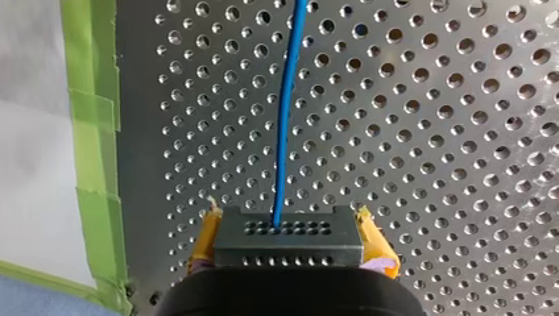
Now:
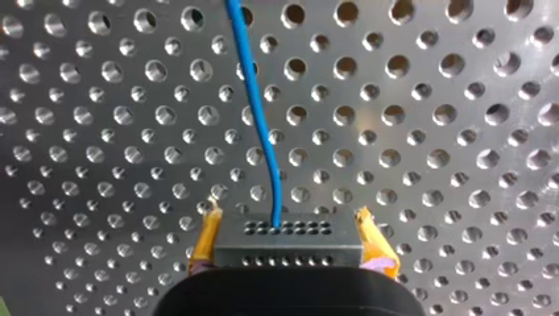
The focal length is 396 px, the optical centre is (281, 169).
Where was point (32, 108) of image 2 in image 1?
[197, 93]
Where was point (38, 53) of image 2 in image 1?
[214, 60]
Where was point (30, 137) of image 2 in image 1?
[188, 111]
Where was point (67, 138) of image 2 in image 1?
[214, 117]
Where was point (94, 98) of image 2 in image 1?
[241, 94]
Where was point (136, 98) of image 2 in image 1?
[269, 100]
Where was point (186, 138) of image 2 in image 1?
[294, 131]
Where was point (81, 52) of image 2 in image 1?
[242, 65]
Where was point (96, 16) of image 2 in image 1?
[260, 46]
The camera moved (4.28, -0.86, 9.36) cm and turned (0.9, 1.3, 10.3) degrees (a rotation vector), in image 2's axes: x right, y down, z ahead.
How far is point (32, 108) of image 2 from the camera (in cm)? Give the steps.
Same point in image 1: (197, 93)
Lens distortion: small
Without the rotation = (197, 93) rotated by (-0.9, -1.3, -10.3) degrees = (176, 116)
Disparity in x = 176 - 32 = 144 px
Pixels from centre = 176 - 281 = -105 px
Depth = (focal length * move right - pixels from centre * move ahead) / disparity = (396 * 4.28 - (-105) * 9.36) / 144 = (1694.88 - (-982.8)) / 144 = 2677.68 / 144 = 18.6 cm
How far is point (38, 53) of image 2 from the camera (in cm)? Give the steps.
Same point in image 1: (214, 60)
Lens distortion: small
Without the rotation = (214, 60) rotated by (-0.9, -1.3, -10.3) degrees = (187, 81)
Disparity in x = 187 - 38 = 149 px
Pixels from centre = 187 - 281 = -94 px
Depth = (focal length * move right - pixels from centre * move ahead) / disparity = (396 * 4.28 - (-94) * 9.36) / 149 = (1694.88 - (-879.84)) / 149 = 2574.72 / 149 = 17.3 cm
